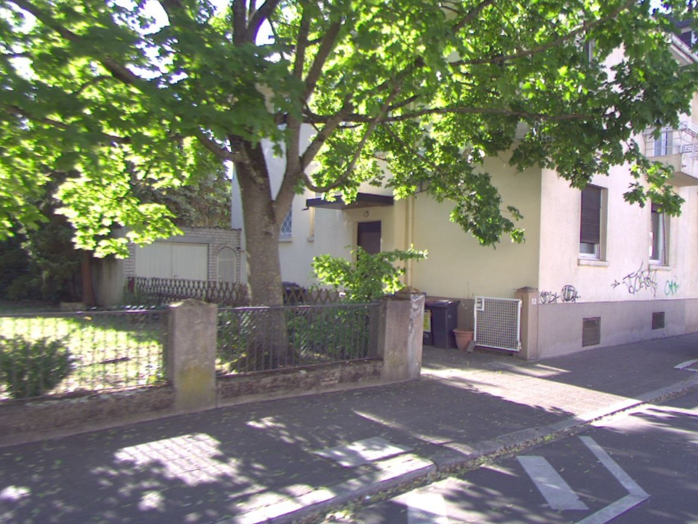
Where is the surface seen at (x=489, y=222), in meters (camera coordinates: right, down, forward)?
(2.21, -0.59, 8.86)

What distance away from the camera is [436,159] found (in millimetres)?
10257

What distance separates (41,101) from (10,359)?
2.16 metres

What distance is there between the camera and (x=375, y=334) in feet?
25.1

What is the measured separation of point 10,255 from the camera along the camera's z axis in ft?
58.2

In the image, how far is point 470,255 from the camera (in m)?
11.5

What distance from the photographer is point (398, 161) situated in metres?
12.5

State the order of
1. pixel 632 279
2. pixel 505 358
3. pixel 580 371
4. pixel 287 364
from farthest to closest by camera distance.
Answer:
1. pixel 632 279
2. pixel 505 358
3. pixel 580 371
4. pixel 287 364

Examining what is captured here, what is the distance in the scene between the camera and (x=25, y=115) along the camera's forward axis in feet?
15.0

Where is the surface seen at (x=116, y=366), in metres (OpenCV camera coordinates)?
(-2.78, 1.21, 7.11)

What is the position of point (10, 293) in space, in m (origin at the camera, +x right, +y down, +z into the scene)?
(-11.28, 1.04, 20.08)

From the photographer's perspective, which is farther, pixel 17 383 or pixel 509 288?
pixel 509 288

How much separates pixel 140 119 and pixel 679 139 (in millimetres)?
14360

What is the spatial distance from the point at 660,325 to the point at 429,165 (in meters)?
7.93

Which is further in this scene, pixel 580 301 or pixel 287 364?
pixel 580 301

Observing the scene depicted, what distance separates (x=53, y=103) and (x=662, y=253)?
13626 mm

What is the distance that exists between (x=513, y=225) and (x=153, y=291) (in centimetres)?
904

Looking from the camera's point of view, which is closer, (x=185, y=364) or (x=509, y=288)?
(x=185, y=364)

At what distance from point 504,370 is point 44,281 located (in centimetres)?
1304

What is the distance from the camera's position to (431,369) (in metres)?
8.91

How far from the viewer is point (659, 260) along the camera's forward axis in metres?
13.8

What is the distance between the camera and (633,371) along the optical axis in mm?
9171

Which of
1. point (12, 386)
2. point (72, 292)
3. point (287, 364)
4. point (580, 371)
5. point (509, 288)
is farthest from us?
point (72, 292)
